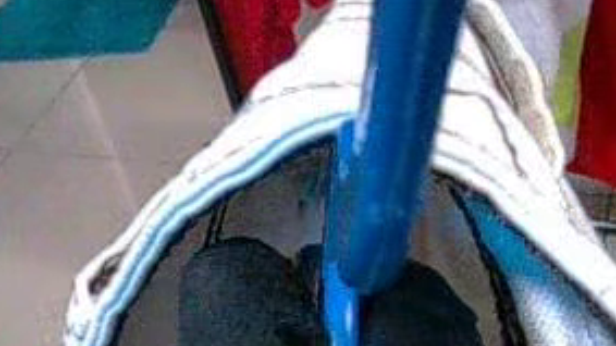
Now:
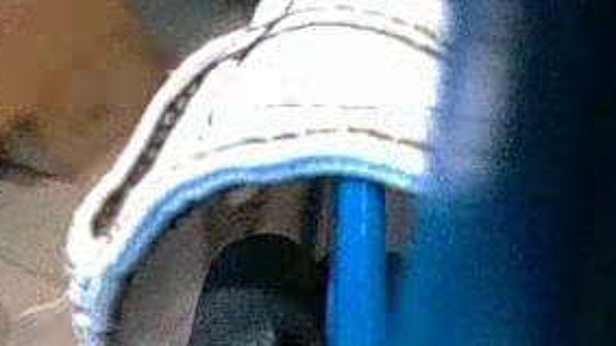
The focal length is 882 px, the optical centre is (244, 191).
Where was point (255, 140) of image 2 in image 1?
moved
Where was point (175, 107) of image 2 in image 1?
moved
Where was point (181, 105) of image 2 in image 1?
moved
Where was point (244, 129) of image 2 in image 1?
moved
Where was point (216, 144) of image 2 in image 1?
moved
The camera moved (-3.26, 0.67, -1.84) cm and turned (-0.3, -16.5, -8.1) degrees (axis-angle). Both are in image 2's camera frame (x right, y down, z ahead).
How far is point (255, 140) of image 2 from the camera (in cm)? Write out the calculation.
In image 1: it moved, so can't triangulate
Depth by eye ≈ 7.9 cm
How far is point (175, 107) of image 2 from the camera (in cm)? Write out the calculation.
In image 1: it moved, so can't triangulate
Depth by eye ≈ 9.3 cm
